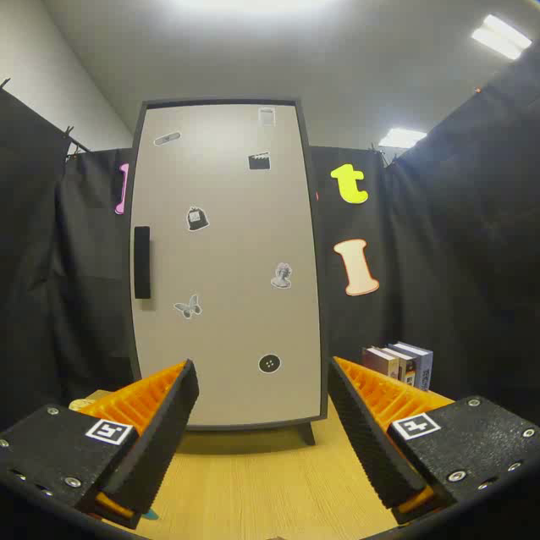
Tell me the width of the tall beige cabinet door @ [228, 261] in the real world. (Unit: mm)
344
